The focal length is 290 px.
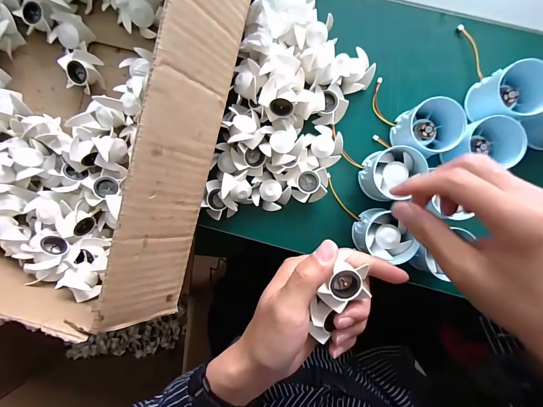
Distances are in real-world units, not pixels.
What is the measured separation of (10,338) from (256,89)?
99.7 cm

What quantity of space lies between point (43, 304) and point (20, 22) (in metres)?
0.312

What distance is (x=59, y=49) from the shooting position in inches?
12.92

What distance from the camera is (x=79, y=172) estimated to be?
311mm

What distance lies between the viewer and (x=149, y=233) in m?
0.242

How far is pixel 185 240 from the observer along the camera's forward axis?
0.916 feet

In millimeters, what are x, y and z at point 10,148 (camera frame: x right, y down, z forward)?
(-286, -61, 319)

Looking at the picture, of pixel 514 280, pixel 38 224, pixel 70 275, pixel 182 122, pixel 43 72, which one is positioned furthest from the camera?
pixel 43 72

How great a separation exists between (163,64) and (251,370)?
24.1 centimetres

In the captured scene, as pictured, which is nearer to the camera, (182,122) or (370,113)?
(182,122)

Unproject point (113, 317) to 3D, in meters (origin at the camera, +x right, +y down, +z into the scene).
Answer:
(-0.128, 0.092, 0.236)

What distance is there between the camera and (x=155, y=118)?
0.723 feet

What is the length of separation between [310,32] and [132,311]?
315mm

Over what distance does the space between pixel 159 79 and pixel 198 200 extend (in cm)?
11.0

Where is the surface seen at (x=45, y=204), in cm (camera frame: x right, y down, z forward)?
(-23.6, 0.1, 30.3)

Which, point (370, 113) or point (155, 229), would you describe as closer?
point (155, 229)

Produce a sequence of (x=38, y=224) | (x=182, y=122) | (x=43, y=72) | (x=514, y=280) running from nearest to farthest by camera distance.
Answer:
(x=514, y=280)
(x=182, y=122)
(x=38, y=224)
(x=43, y=72)

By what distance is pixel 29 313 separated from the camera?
0.802ft

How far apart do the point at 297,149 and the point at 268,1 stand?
5.38 inches

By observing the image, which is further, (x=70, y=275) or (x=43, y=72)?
(x=43, y=72)

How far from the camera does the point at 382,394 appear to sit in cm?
43.4

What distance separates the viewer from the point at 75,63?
31.5 centimetres

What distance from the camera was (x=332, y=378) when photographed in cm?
40.9
